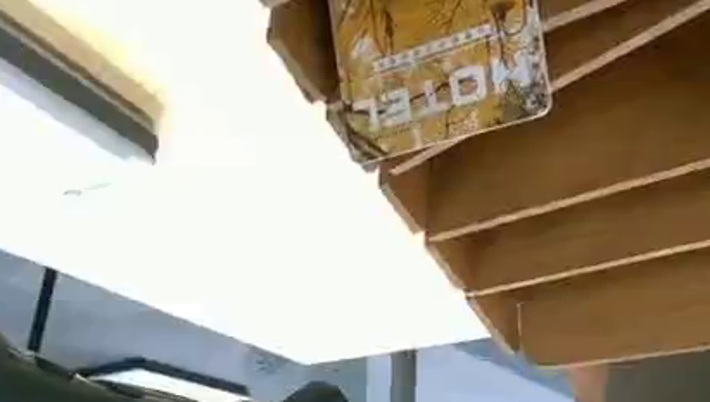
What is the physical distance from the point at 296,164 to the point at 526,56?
26.0 cm

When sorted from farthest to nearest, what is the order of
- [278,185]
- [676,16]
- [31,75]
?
[278,185] > [31,75] > [676,16]

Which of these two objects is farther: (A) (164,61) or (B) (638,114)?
(A) (164,61)

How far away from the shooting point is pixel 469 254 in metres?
0.23

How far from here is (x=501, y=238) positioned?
0.760 feet

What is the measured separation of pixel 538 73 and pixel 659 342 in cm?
9.8

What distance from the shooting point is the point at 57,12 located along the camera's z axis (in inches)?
12.68

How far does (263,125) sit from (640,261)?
215mm

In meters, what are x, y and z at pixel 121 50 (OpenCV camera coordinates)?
(-0.099, -0.064, 0.341)

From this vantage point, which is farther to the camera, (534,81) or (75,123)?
(75,123)

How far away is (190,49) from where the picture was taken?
0.34 meters

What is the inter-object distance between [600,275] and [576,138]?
0.05 m

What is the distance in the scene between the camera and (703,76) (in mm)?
182

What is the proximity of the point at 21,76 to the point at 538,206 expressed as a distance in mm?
226

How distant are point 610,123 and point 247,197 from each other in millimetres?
288

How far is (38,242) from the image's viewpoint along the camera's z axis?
519 millimetres

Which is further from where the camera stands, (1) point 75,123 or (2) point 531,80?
(1) point 75,123

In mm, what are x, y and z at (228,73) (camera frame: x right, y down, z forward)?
(-55, -57, 348)

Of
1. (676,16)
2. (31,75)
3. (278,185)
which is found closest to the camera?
(676,16)

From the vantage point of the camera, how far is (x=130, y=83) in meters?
0.36

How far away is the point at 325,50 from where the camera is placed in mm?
203

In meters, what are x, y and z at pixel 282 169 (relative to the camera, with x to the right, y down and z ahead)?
(-0.038, -0.016, 0.420)

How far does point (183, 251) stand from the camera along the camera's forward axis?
522mm
